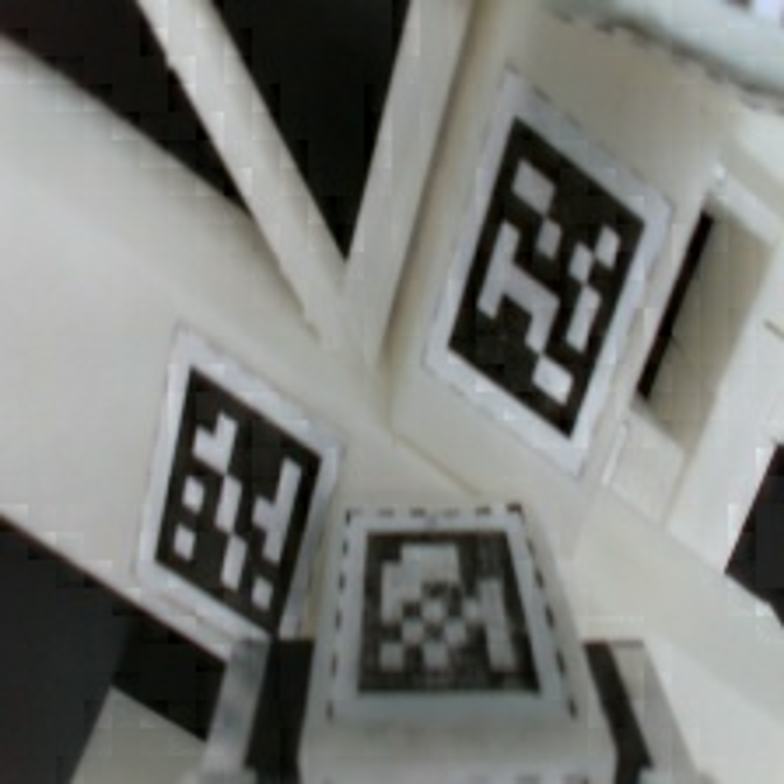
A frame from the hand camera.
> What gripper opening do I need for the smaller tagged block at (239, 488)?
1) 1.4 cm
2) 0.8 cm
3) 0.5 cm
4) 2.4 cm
4
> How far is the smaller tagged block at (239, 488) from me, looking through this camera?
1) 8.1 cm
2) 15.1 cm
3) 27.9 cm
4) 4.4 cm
1
